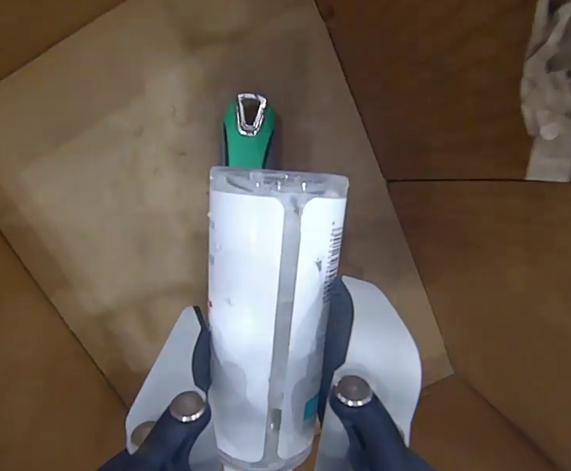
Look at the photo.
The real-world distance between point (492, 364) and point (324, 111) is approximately 0.171 m.
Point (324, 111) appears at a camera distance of 0.230 m.
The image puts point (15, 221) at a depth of 0.226 m.
